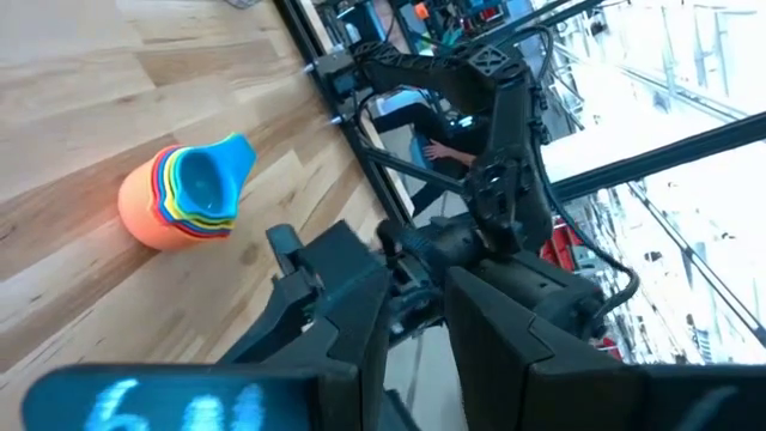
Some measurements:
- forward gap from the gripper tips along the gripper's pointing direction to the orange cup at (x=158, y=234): 19 cm
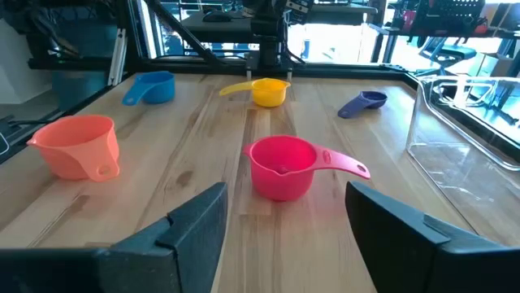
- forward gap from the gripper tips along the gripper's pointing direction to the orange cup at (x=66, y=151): 17 cm
